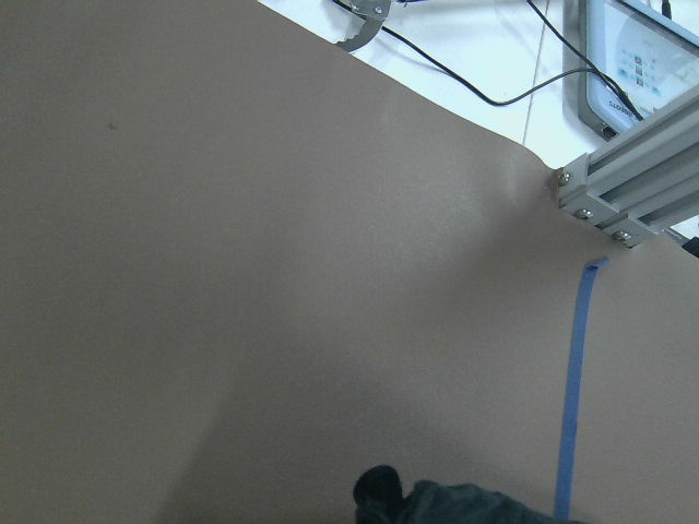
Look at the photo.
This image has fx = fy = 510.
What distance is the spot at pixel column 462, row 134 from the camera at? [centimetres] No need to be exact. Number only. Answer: 32
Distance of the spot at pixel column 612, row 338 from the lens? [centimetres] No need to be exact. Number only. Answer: 31
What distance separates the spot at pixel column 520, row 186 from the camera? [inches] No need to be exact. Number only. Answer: 13
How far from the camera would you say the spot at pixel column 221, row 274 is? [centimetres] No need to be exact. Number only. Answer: 23
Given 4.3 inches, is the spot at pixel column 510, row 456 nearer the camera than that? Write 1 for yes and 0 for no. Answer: 0
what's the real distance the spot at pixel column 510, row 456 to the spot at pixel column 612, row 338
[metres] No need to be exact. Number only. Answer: 0.11
